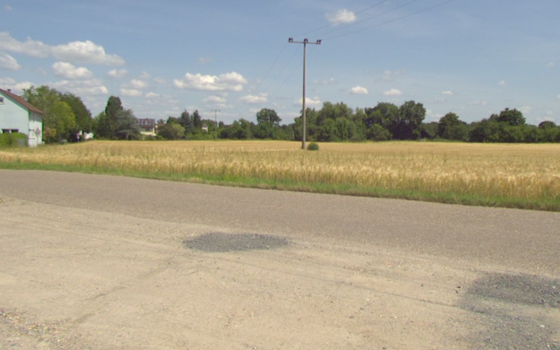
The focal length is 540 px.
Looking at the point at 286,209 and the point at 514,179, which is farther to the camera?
the point at 514,179

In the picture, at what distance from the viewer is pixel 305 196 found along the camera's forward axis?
1233 centimetres

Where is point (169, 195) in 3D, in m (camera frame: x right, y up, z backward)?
(-2.52, -0.44, -12.68)

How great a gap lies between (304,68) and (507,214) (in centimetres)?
5320

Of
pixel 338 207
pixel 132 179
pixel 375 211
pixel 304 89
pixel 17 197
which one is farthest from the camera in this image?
pixel 304 89

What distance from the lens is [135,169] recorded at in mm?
21014

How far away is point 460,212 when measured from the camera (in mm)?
9593

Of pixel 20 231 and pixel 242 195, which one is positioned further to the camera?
pixel 242 195

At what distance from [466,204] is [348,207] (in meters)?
2.49

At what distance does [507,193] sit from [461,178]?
3.71 ft

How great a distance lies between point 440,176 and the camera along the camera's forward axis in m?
12.9

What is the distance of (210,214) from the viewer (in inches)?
389

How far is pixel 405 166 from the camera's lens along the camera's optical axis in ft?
52.3

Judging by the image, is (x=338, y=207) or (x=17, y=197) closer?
(x=338, y=207)

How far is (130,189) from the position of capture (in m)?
14.0

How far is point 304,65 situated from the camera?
6098cm

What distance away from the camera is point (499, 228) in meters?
7.89

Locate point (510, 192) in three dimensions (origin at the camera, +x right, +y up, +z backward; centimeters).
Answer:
(517, -37, -1181)

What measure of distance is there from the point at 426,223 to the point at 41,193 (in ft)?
31.6

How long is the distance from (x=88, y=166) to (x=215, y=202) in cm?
1393

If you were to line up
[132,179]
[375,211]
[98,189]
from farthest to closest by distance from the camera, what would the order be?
[132,179], [98,189], [375,211]

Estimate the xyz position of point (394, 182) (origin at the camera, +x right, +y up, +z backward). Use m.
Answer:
(2.96, -0.19, -13.75)

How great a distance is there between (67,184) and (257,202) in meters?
6.89
